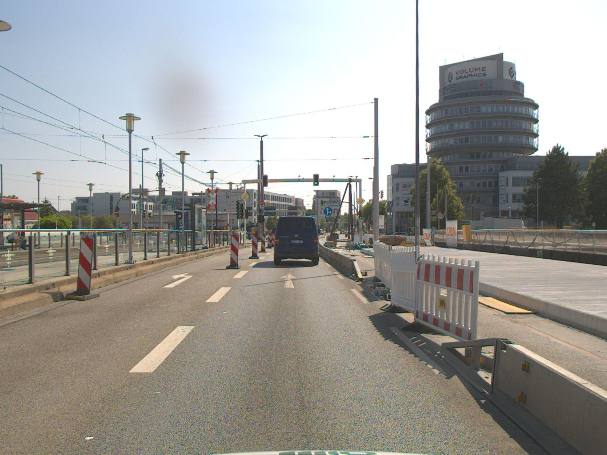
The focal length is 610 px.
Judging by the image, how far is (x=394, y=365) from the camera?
22.3ft

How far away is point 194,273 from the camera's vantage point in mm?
19855

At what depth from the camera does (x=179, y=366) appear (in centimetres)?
668

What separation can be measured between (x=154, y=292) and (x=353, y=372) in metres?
8.68

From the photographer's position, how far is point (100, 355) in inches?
283

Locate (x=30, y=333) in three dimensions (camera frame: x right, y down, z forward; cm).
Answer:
(-385, 143, 860)

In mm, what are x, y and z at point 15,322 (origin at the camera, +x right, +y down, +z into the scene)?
(-4495, 1406, 9504)

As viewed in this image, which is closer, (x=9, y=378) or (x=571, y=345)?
(x=9, y=378)

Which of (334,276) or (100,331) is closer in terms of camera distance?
(100,331)

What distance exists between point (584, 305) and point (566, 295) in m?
1.39

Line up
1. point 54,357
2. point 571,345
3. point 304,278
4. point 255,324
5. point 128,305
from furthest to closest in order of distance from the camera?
1. point 304,278
2. point 128,305
3. point 255,324
4. point 571,345
5. point 54,357

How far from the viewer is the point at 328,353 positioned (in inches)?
290

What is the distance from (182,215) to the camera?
30191mm

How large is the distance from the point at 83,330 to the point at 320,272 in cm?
1229

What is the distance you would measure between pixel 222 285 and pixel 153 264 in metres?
6.32

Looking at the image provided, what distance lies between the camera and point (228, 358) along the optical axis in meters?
7.05

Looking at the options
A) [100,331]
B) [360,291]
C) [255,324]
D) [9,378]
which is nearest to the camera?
[9,378]

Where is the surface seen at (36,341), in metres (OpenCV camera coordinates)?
(-3.49, 1.41, 7.95)

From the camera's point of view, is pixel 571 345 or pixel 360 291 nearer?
pixel 571 345

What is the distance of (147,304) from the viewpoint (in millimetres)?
11859

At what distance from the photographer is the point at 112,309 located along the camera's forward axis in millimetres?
11023

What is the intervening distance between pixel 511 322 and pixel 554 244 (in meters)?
16.8

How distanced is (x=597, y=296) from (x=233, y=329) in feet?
23.6
